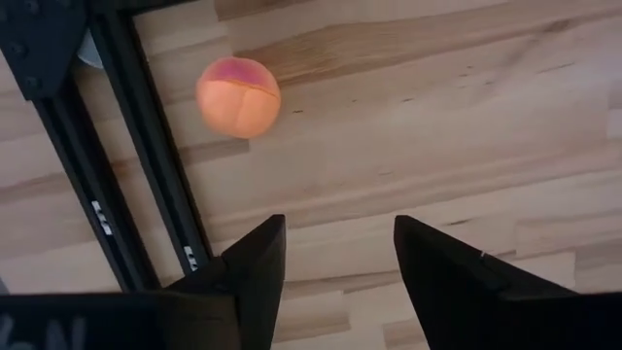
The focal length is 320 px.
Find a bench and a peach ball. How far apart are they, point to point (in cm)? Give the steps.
Bench: pixel (437, 126), depth: about 23.8 cm
Peach ball: pixel (238, 95), depth: about 18.7 cm
Difference in the image plane: about 13.9 cm
Depth difference = 23.8 - 18.7 = 5.1 cm
Total distance = sqrt(difference in the image plane^2 + depth difference^2) = sqrt(13.9^2 + 5.1^2) = 14.8 cm
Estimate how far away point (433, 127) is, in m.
0.238
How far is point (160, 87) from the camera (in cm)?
22.7
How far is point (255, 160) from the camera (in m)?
0.245
